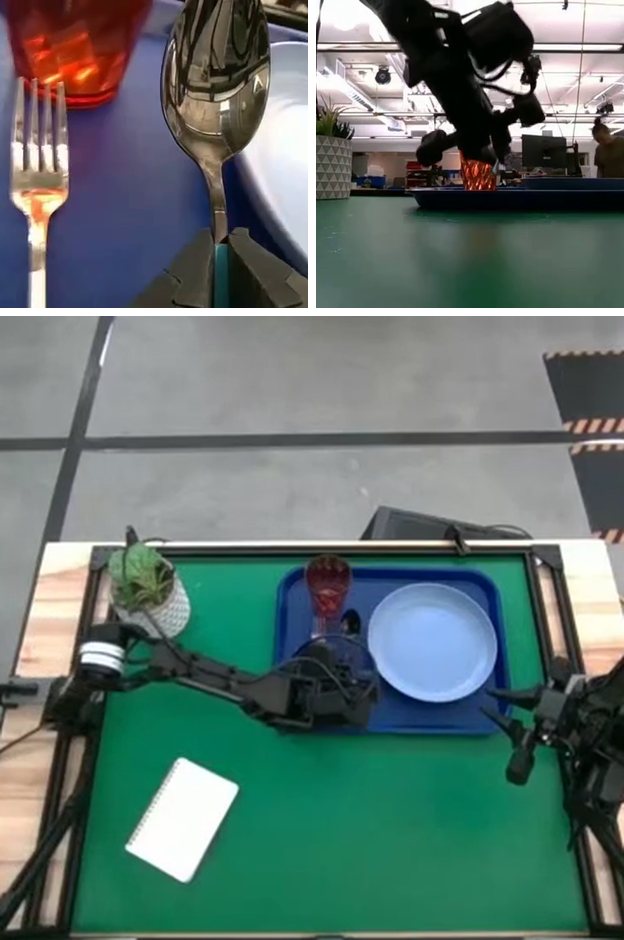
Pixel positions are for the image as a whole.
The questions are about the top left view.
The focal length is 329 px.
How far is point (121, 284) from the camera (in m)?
0.14
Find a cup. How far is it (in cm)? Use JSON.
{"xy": [75, 46], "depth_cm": 16.8}
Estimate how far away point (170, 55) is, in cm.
10.6
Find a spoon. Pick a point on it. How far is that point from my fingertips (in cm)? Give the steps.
Where the fingertips would meet: pixel (218, 243), depth ~ 11.0 cm
Spoon: pixel (217, 70), depth ~ 10.7 cm
Ahead = object depth - fingertip depth = 10.7 - 11.0 = -0.3 cm
Right of the fingertips ~ -0.1 cm
Down from the fingertips ~ -5.7 cm
Distance = sqrt(ahead**2 + right**2 + down**2) = sqrt((-0.3)**2 + (-0.1)**2 + (-5.7)**2) = 5.7 cm
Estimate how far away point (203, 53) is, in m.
0.11
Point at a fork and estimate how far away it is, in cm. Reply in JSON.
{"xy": [38, 193], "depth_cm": 14.8}
